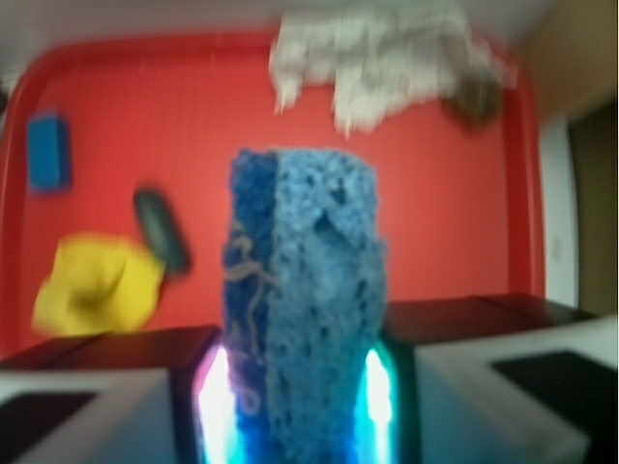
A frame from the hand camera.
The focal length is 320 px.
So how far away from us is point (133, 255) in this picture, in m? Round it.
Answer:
0.23 metres.
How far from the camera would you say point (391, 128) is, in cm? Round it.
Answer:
23 centimetres.
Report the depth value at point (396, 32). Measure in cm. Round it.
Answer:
22 centimetres.
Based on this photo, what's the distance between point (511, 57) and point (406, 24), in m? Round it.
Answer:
0.08 metres.
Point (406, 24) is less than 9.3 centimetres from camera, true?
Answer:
No.
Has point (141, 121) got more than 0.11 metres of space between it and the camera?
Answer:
Yes.
